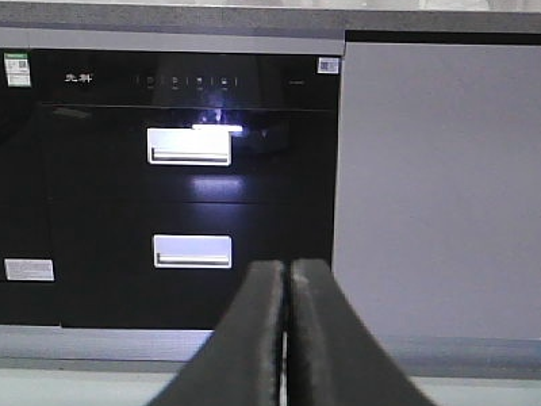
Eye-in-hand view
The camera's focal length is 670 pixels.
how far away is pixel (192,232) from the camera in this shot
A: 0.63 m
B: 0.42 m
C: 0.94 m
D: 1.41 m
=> D
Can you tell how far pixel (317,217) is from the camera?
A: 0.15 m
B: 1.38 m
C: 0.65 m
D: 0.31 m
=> B
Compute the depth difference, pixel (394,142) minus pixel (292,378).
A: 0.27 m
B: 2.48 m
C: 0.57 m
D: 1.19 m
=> D
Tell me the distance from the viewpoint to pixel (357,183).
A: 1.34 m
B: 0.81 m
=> A
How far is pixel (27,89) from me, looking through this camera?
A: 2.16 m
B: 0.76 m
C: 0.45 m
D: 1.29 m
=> D
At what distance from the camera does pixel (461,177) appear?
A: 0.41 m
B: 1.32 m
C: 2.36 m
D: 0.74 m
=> B
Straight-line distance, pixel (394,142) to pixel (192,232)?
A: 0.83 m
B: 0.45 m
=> B
